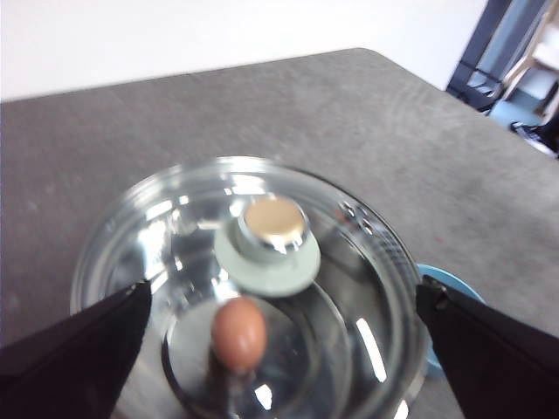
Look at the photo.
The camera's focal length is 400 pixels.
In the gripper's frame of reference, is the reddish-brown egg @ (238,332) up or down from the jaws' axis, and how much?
down by 123 mm
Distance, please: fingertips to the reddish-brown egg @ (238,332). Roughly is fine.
189 mm
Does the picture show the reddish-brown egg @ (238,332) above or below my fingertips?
below
